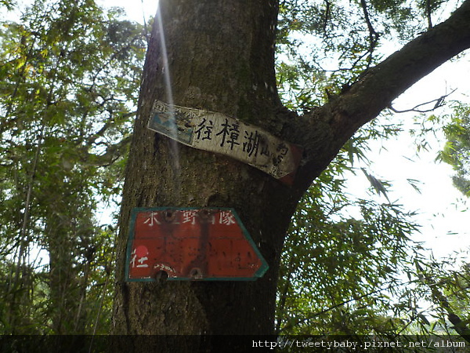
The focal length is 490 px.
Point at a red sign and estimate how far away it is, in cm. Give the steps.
Location: (191, 245)
Edges: (128, 241), (260, 253)
Apparent size = √((260 − 128)² + (253 − 241)²) = 133 px
Actual size ≈ 26.0 cm
Depth = focal length × actual size / apparent size = 490 × 26.0 / 133 = 95.8 cm
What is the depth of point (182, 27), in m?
1.213
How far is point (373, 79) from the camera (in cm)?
127.9
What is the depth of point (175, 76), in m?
1.140
